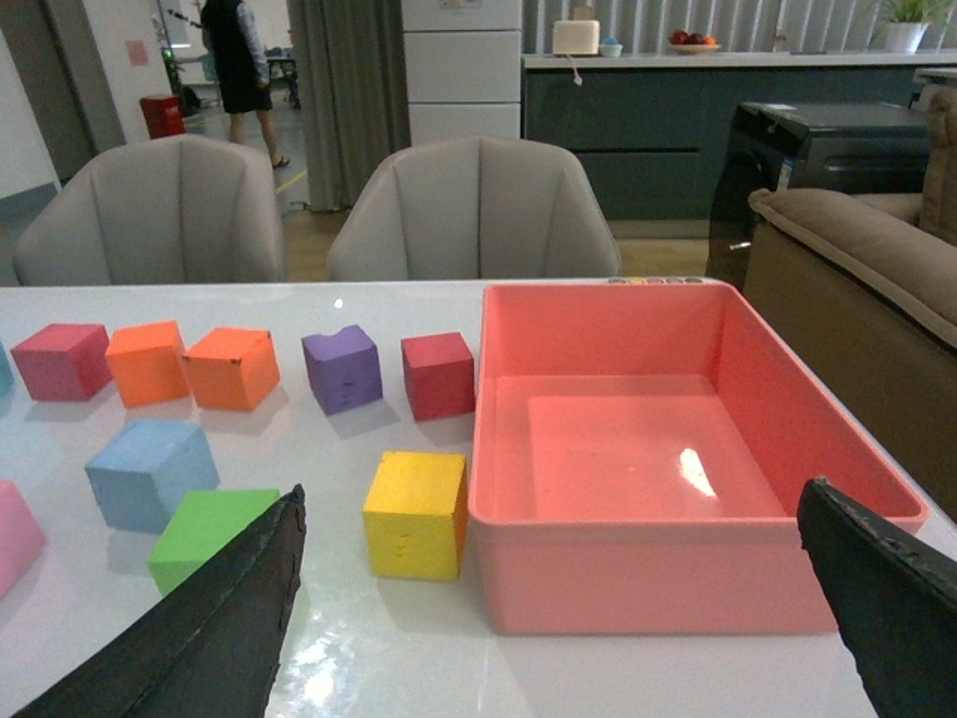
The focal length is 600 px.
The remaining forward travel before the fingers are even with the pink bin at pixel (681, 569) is 0.152 m.
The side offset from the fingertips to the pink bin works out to 0.103 m to the right.
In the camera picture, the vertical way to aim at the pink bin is down.
